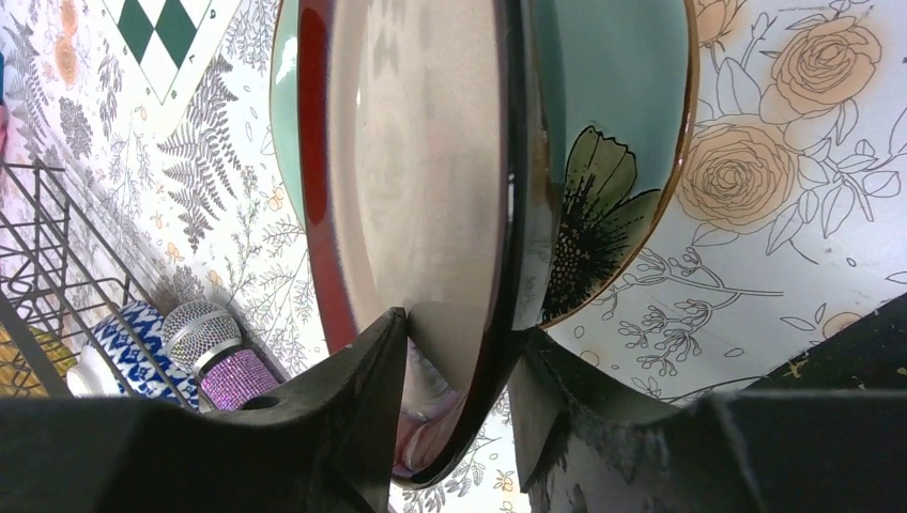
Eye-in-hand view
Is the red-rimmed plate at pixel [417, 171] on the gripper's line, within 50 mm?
Yep
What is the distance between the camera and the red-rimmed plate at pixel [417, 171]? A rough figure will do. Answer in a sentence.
The camera is 138 mm from the red-rimmed plate at pixel [417, 171].
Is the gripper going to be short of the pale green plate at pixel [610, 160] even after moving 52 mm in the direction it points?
Nope
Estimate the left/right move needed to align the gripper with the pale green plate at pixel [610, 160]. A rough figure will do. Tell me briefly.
Probably 50 mm to the right.
